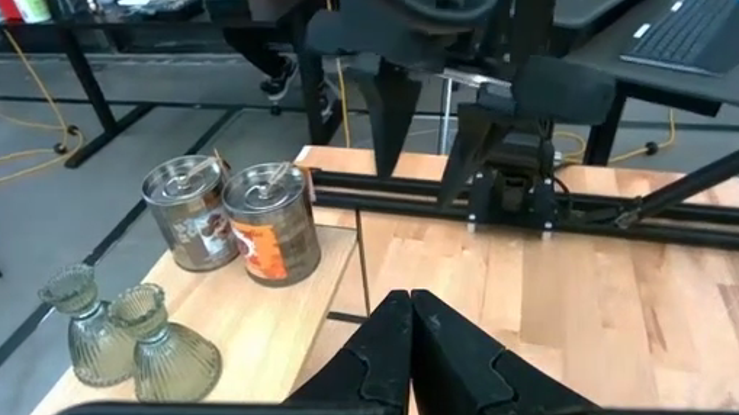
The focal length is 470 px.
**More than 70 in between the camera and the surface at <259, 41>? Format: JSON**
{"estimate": true}

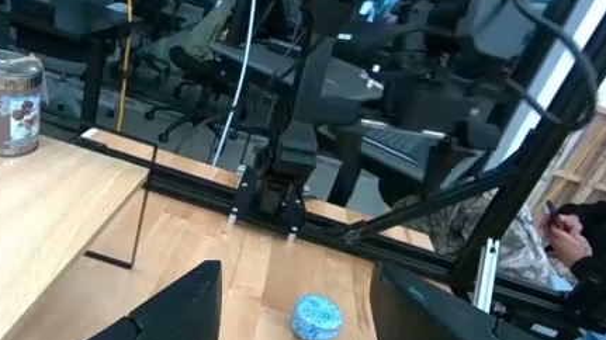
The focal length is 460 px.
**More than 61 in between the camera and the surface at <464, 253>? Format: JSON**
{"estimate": false}

